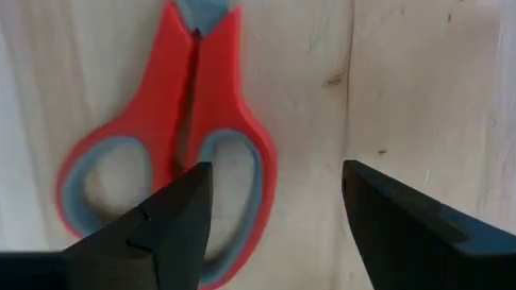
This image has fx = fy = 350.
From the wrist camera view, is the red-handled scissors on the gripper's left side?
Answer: Yes.
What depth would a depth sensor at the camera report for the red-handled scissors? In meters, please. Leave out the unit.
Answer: 0.109
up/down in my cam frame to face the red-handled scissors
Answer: up
